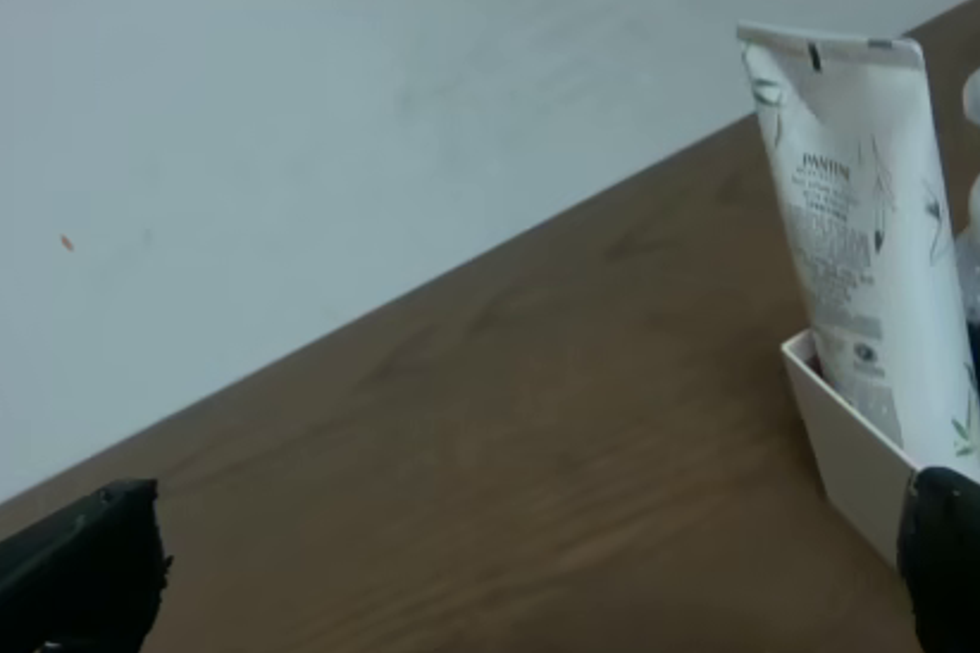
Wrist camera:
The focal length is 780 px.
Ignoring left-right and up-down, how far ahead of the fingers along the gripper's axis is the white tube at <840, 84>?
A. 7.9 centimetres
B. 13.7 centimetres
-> B.
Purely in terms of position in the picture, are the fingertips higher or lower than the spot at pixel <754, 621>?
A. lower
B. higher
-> B.
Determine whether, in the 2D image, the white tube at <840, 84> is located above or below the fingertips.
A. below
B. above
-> B.
